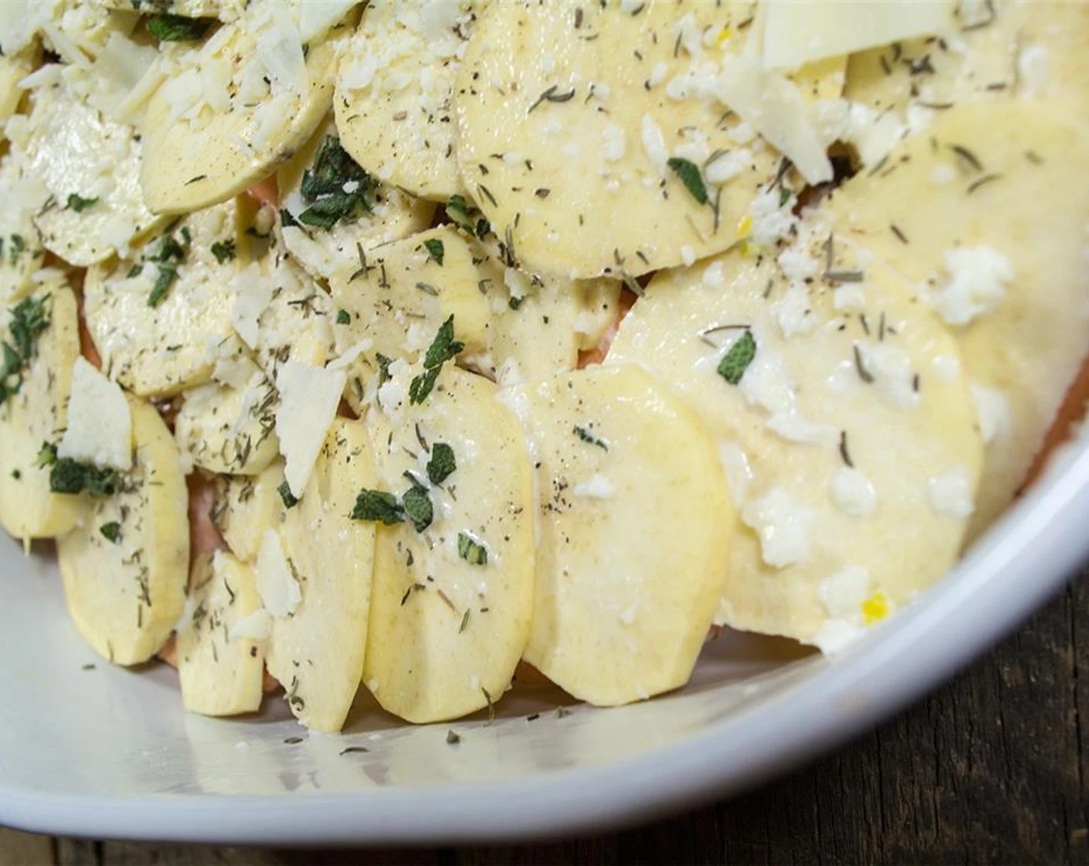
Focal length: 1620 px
<question>Is the shaved parmesan at (305, 417) more than 2.3cm in width?</question>
<answer>No.</answer>
<question>Need to know how long the shaved parmesan at (305, 417) is before moving on. [centimeters] Digits only.</question>
<answer>2.3</answer>
<question>Is it the shaved parmesan at (305, 417) or the overlapping potato slice at (818, 428) that's farther from the camera?</question>
<answer>shaved parmesan</answer>
<question>I need the actual distance from the overlapping potato slice at (818, 428) to the shaved parmesan at (305, 417), not the on-screen one. [centimeters] Digits only.</question>
<answer>9.6</answer>
